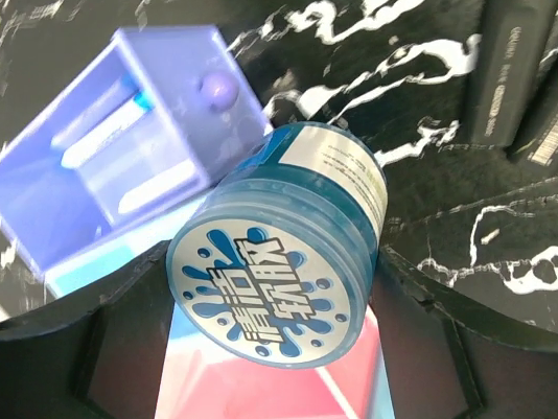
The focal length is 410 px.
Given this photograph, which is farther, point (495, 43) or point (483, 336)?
point (495, 43)

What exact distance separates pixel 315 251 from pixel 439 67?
0.447 ft

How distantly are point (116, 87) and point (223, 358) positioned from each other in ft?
0.773

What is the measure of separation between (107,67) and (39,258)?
0.144 m

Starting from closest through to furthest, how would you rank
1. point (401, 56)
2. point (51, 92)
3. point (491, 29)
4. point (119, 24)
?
point (491, 29)
point (401, 56)
point (119, 24)
point (51, 92)

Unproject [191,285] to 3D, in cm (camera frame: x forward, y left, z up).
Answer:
(13.2, 2.8, -2.5)

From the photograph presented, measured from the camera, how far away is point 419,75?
0.200 metres

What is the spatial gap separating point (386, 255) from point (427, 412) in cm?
5.0

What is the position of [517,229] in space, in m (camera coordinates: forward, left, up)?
(0.218, -0.129, -0.011)

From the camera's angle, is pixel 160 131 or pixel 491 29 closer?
pixel 491 29

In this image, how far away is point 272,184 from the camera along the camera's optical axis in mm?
120

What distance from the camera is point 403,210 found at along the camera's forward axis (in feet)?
0.777

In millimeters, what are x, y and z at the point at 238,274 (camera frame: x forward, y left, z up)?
(124, 12, -19)

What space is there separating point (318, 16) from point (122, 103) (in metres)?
0.136

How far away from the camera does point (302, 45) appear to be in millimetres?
214

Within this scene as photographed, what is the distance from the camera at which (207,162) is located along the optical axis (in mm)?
190

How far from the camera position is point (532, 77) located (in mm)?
174

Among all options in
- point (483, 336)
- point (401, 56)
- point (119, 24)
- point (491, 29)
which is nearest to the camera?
point (483, 336)

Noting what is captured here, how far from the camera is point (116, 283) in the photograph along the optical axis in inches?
4.04

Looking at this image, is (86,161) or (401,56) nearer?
(401,56)

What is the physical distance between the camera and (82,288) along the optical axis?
0.099 m

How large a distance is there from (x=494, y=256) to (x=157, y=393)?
0.639 ft

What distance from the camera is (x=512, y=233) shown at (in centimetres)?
22.0
